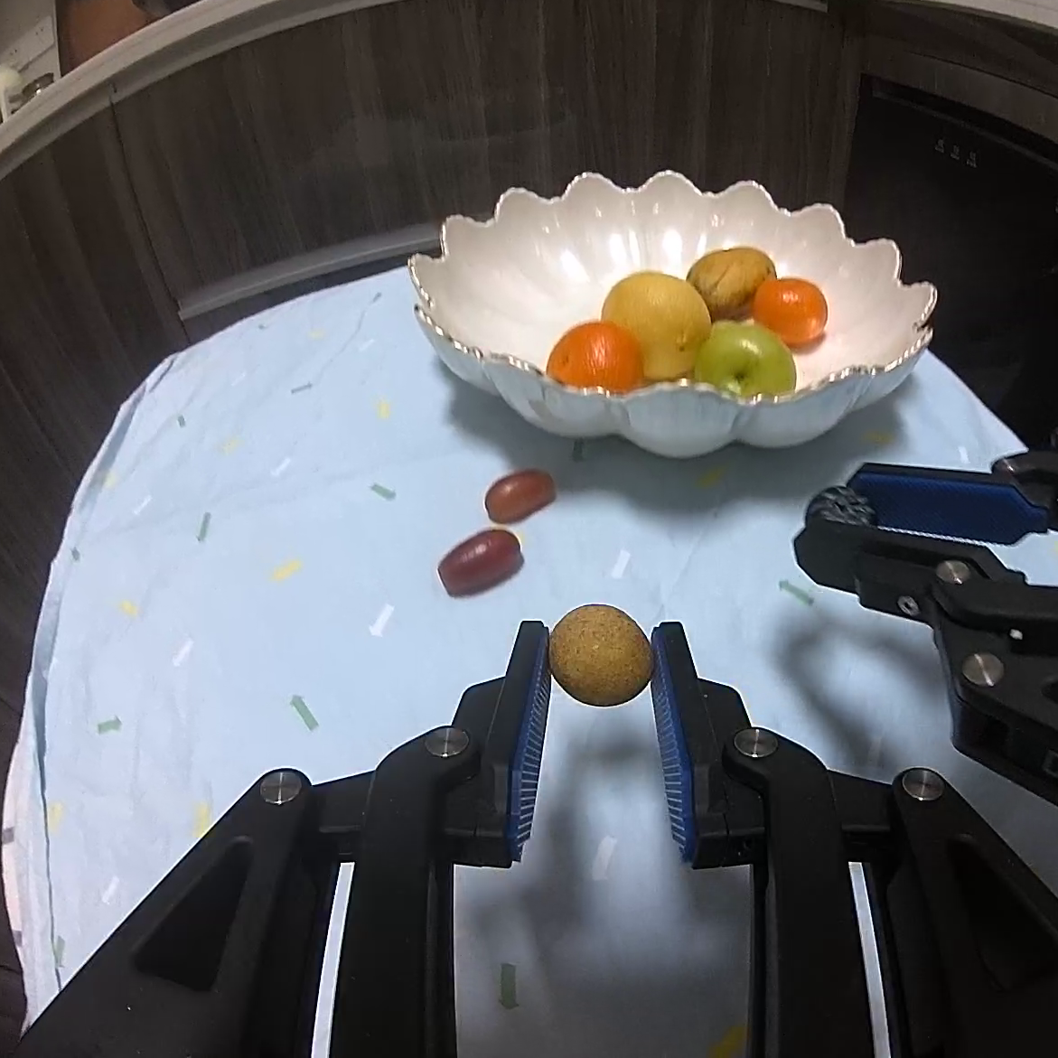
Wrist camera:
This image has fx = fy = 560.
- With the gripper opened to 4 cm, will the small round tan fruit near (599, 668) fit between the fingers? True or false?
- True
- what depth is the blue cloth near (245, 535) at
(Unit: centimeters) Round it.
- Roughly 23 cm from the viewpoint.
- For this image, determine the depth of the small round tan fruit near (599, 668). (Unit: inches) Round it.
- Estimated at 4 in.
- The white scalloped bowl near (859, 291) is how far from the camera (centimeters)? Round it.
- Approximately 30 cm.
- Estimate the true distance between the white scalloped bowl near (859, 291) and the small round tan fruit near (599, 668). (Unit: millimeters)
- Close to 304 mm.
